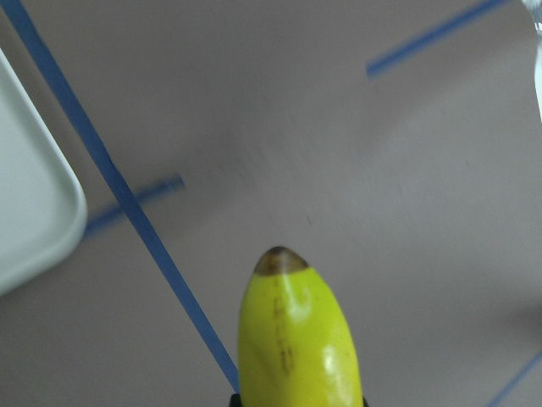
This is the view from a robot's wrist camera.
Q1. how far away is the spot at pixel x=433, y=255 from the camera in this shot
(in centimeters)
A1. It's about 37.8 cm away.

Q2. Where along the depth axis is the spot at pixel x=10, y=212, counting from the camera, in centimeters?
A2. Looks like 22.3 cm.

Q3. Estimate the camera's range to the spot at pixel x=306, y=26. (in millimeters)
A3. That's 285 mm.

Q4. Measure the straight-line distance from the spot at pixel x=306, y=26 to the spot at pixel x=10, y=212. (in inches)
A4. Around 9.0 in, point to point.

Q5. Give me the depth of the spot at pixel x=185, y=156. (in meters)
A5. It's roughly 0.263 m from the lens.

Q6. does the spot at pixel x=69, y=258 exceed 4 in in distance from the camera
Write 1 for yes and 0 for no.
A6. 1

